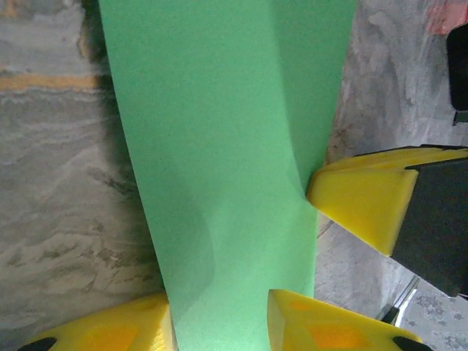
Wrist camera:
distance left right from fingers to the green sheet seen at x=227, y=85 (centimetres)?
Something like 0.1 cm to the right.
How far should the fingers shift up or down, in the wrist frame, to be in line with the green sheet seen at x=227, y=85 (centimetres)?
Approximately 6.1 cm up.
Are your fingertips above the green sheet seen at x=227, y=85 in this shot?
No.
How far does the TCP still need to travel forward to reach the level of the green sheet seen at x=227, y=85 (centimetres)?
2.1 cm more.
